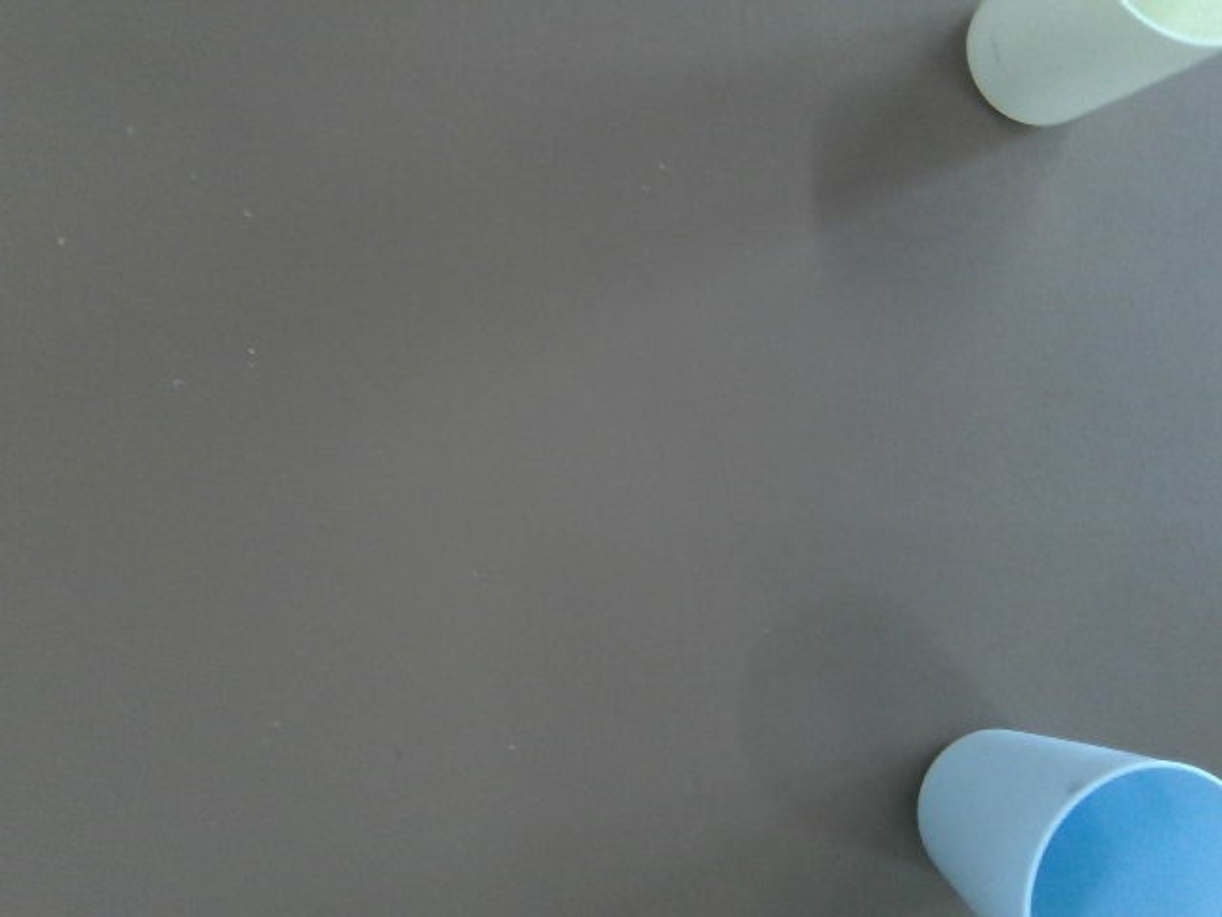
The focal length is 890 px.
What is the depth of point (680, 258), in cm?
31.6
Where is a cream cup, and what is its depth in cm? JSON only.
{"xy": [1070, 60], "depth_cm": 29.2}
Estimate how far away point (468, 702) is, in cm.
29.5
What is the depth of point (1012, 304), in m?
0.333
